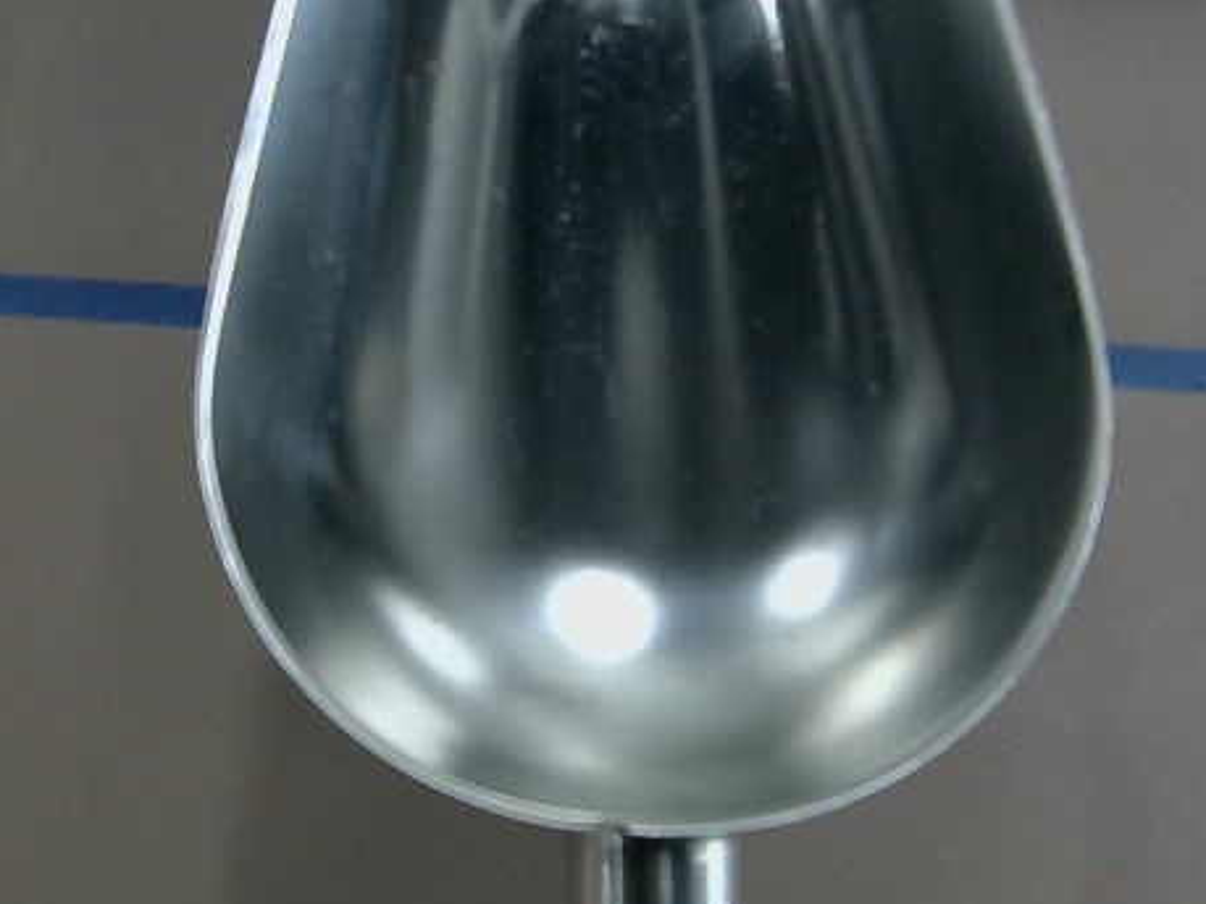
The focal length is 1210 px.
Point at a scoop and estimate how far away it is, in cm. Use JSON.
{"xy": [652, 406], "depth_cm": 15.4}
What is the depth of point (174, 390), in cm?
28.1
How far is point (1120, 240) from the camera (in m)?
0.279
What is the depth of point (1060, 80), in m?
0.283
